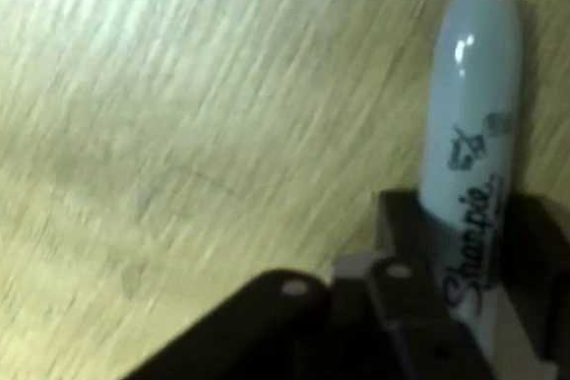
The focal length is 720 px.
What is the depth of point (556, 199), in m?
0.172
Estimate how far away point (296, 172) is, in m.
0.178
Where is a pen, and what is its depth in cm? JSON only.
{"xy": [477, 66], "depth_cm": 15.6}
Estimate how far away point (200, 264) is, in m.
0.186
